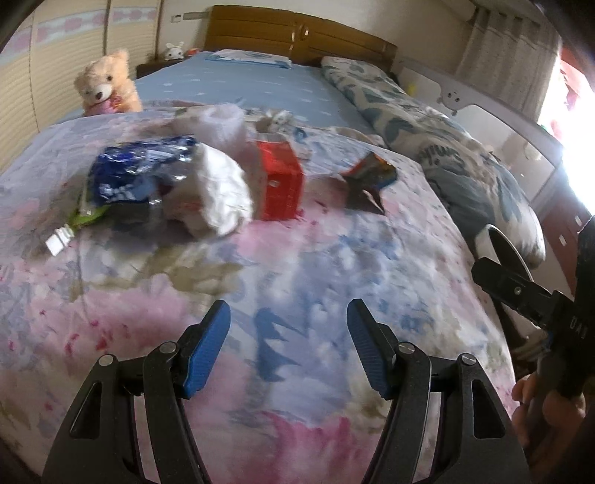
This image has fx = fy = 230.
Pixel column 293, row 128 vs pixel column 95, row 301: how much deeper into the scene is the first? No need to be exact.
12 cm
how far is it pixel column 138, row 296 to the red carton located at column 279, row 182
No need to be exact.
13 cm
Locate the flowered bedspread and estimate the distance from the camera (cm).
column 297, row 268, 17 cm
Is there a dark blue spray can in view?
nope
